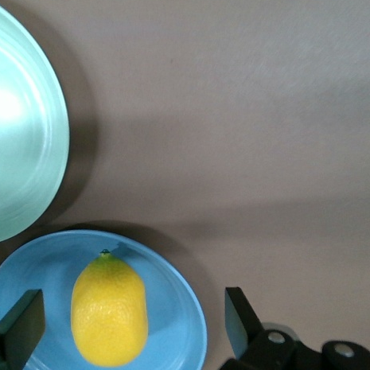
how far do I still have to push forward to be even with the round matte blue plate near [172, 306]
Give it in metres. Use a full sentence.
The gripper's remaining advance to be level with the round matte blue plate near [172, 306] is 0.090 m.
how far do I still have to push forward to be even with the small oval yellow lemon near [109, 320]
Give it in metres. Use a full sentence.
The gripper's remaining advance to be level with the small oval yellow lemon near [109, 320] is 0.045 m.
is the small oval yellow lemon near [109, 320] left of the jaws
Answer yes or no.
yes
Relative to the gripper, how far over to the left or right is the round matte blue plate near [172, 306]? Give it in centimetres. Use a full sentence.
Relative to the jaws, the side-to-side position of the round matte blue plate near [172, 306] is 2.6 cm to the right.
